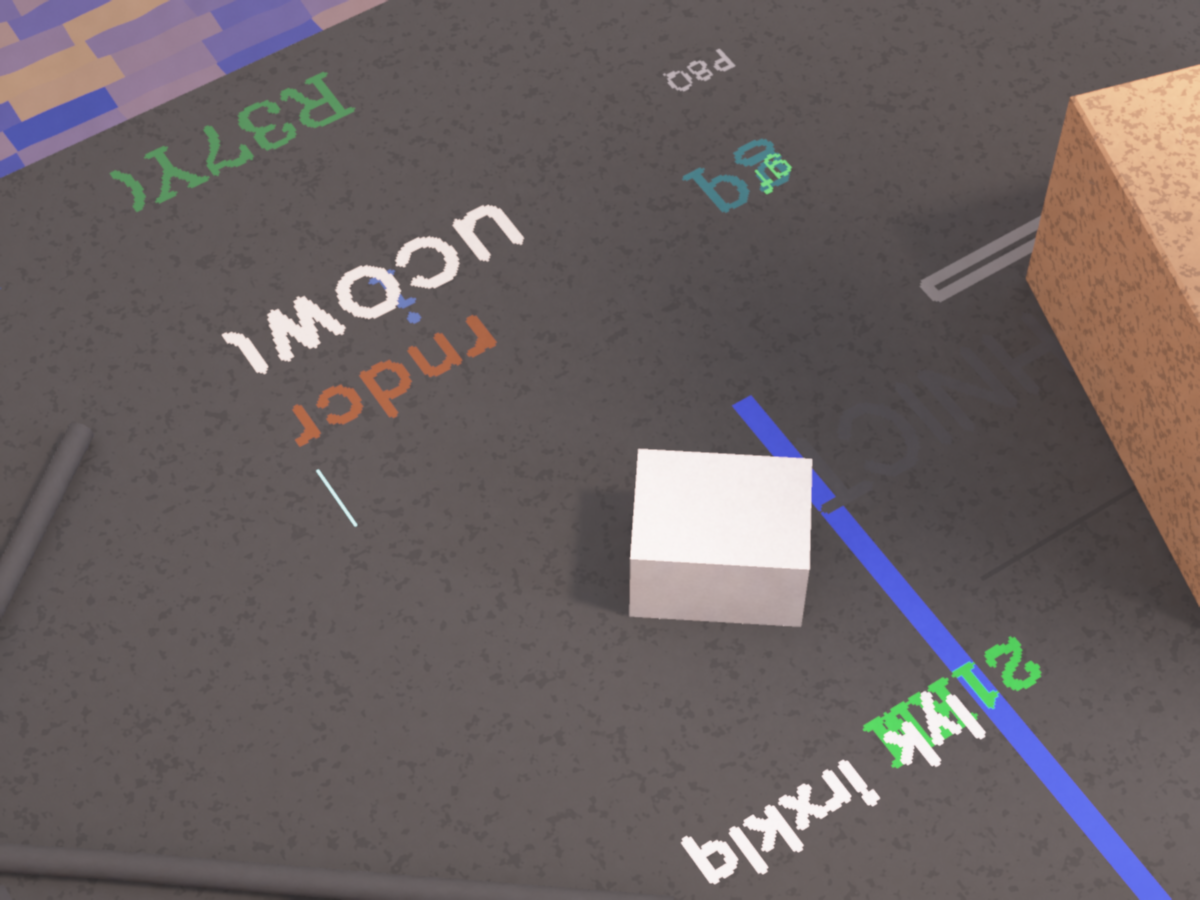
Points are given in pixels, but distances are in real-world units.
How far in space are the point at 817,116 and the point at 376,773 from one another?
0.704ft

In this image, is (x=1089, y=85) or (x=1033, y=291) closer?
(x=1033, y=291)

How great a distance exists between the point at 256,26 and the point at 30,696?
989mm

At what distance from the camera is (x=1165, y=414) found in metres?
0.521

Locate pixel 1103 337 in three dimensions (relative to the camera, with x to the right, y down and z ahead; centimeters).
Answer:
(11.6, -2.6, 54.4)

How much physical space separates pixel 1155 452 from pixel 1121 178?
64 mm

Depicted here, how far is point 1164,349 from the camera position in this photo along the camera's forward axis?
51.3 centimetres

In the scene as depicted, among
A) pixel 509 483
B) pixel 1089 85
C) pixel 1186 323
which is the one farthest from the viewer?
pixel 1089 85

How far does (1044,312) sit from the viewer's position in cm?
57.6

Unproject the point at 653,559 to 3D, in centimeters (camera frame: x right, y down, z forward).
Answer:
(1.2, 2.4, 50.9)

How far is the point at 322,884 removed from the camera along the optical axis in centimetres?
48.8

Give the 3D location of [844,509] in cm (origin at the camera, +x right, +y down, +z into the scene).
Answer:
(5.7, 1.4, 54.6)

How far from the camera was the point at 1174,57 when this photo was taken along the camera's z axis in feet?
2.046

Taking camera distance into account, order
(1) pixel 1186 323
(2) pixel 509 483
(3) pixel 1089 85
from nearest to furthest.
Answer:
(1) pixel 1186 323, (2) pixel 509 483, (3) pixel 1089 85

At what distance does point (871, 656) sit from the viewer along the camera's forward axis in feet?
1.721

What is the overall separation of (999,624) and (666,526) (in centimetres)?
8.0

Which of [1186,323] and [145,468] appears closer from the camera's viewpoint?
[1186,323]

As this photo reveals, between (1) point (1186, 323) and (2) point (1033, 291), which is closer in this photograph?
(1) point (1186, 323)

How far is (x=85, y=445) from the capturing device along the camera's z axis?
55.1cm

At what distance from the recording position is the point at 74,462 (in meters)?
0.548

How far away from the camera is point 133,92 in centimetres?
142.3

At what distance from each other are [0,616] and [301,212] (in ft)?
0.434

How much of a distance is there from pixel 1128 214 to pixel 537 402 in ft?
0.474
